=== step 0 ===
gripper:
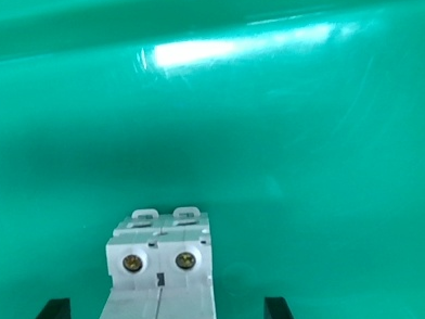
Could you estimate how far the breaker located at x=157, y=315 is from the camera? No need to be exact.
5in
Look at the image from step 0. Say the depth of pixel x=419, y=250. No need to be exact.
7in
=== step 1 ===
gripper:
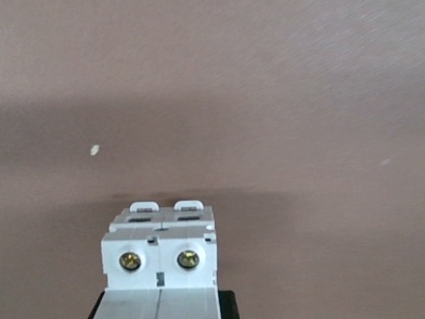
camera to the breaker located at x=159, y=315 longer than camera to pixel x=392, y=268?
No
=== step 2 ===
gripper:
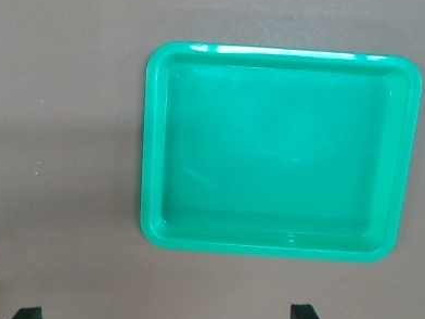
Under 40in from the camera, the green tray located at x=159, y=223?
Yes
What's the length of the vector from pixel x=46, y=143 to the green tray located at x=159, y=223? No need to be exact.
7in
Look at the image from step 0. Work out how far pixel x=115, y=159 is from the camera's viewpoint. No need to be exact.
7in
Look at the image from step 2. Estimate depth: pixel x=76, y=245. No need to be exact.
23in
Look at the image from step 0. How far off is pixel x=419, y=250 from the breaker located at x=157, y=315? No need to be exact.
5in
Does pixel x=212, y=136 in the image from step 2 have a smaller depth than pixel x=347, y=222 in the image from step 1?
No
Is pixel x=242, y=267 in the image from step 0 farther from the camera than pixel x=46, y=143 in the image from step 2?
No
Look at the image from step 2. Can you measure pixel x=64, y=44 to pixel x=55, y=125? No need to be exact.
4in
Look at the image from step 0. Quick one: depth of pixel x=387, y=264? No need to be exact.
7in
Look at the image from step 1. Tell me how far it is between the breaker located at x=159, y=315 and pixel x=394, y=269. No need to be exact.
5in
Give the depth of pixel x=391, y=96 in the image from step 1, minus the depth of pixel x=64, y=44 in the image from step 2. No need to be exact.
-13in
